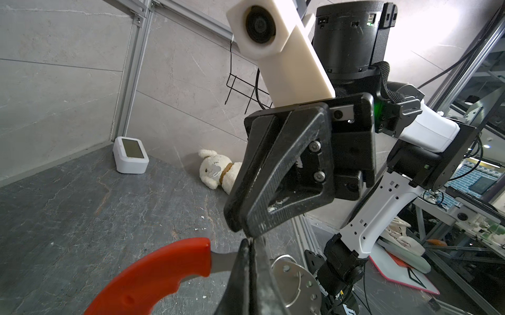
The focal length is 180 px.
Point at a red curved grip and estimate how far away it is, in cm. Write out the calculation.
Location: (183, 256)
Edge pixels: (136, 261), (161, 298)
Size in pixels = √((161 - 136)² + (298 - 261)²) = 45 px
Real size ≈ 2.1 cm
Depth = focal length · real size / size in pixels = 180 · 2.1 / 45 = 8.4 cm
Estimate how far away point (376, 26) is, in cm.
15.3
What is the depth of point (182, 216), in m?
0.484
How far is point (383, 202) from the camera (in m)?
0.382
